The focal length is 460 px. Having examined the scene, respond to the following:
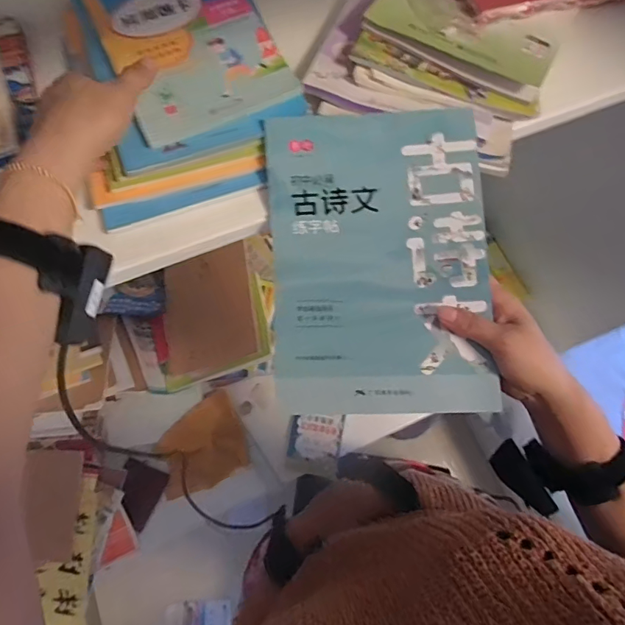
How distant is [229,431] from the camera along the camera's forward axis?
0.950 meters

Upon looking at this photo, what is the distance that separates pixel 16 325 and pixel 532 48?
48.4cm

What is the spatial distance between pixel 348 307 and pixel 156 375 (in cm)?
64.5

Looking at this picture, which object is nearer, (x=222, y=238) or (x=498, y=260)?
(x=222, y=238)

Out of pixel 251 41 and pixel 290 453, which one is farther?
pixel 290 453

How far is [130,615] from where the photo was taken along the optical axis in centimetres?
152.2

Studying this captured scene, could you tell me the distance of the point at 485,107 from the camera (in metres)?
0.415

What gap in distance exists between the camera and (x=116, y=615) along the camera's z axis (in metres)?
1.524

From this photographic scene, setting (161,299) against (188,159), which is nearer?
(188,159)

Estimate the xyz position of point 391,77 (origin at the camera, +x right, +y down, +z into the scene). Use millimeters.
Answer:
(76, -226, 419)

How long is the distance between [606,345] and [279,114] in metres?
1.245

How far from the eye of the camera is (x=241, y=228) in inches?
16.29

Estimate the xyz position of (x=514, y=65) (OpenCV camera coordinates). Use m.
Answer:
(0.196, -0.240, 0.415)

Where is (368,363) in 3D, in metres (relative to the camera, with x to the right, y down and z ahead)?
(0.048, 0.042, 0.387)

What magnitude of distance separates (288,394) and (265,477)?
612mm

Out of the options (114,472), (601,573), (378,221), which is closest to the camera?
(601,573)

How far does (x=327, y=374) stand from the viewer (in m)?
0.395

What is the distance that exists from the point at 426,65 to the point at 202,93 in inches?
8.43

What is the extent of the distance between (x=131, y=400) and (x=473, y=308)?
2.565ft

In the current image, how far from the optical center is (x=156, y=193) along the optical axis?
1.311 ft

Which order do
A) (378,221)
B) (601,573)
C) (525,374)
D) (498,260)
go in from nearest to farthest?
(601,573), (525,374), (378,221), (498,260)

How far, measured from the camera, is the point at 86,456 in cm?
87.9

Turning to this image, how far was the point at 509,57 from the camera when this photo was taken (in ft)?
1.373
